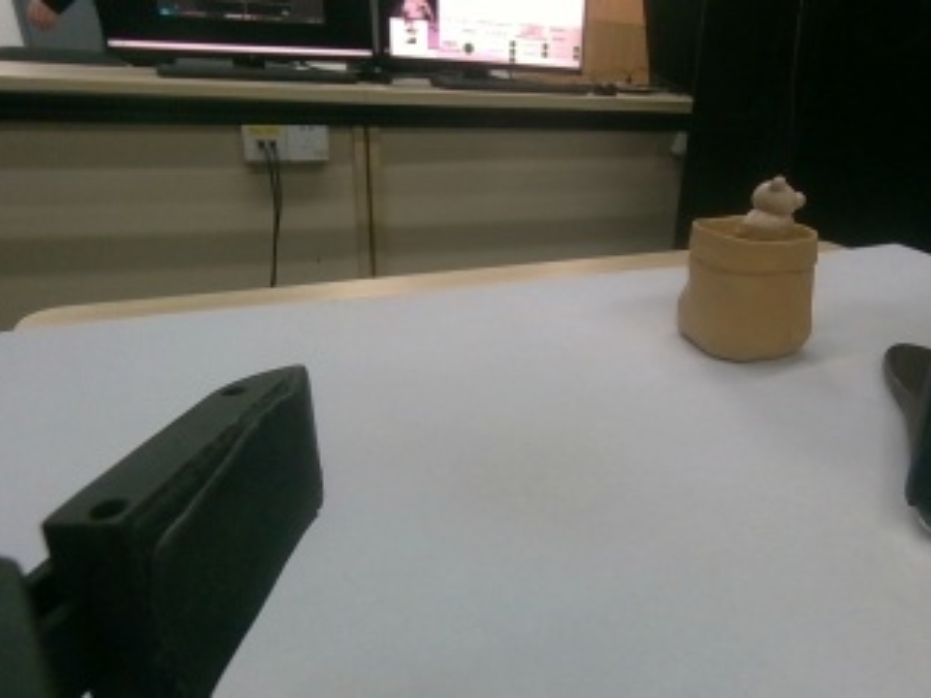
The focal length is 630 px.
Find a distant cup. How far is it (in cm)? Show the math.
Position in the image: (746, 292)
Endpoints: (689, 284), (810, 294)
Span in the image = √((810 − 689)² + (294 − 284)²) = 121 px
Actual span ≈ 7.4 cm
Distance = focal length × actual span ÷ span in the image = 630 × 7.4 ÷ 121 = 38.5 cm
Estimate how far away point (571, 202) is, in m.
1.69
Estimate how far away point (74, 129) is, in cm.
116.6
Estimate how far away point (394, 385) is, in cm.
33.9
